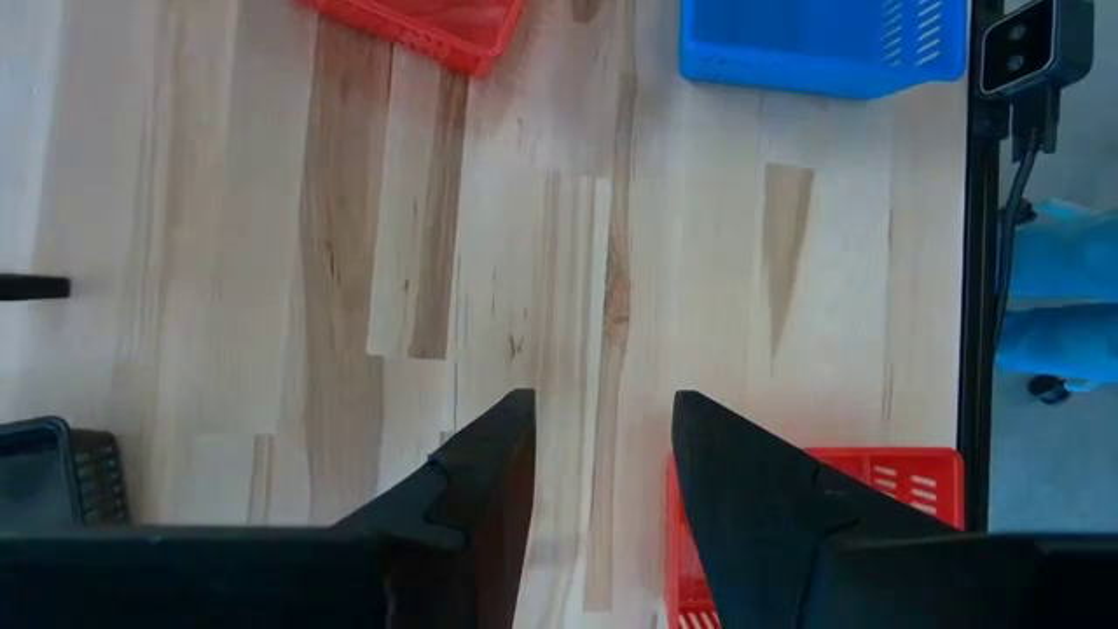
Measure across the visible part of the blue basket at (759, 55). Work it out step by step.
True size ≈ 15.3 cm
Edges: (680, 49), (965, 49)
Size in pixels = 965 - 680 = 285 px
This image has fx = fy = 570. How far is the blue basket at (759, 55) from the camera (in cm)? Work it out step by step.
Distance = focal length * true size / size in pixels = 570 * 15.3 / 285 = 30.6 cm
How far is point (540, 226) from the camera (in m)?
0.334
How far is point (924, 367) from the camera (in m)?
0.357
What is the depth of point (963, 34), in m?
0.300
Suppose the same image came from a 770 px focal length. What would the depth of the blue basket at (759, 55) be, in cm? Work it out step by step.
Distance = focal length * true size / size in pixels = 770 * 15.3 / 285 = 41.3 cm
